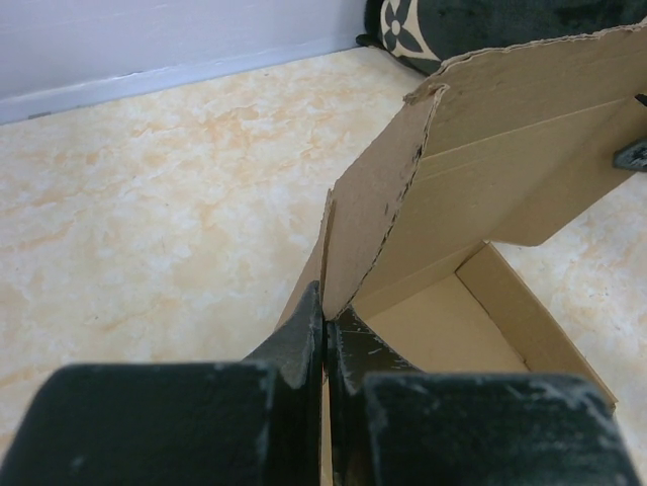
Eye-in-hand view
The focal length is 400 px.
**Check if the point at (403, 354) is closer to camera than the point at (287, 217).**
yes

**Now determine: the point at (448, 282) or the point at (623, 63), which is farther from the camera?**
point at (448, 282)

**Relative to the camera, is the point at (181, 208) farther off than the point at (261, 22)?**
no

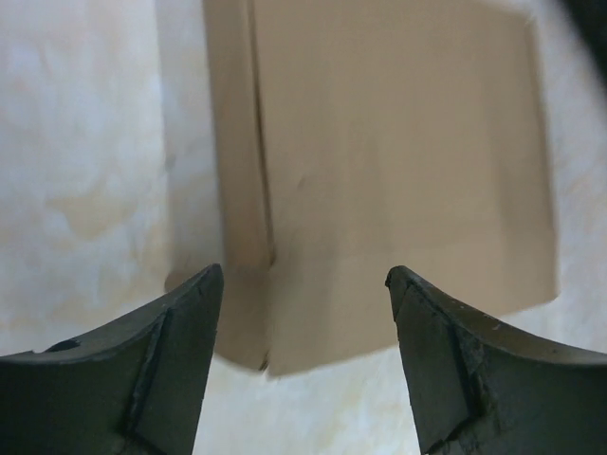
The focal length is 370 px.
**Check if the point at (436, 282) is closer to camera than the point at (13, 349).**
no

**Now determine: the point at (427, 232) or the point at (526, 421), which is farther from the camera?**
point at (427, 232)

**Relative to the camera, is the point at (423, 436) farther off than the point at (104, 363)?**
yes

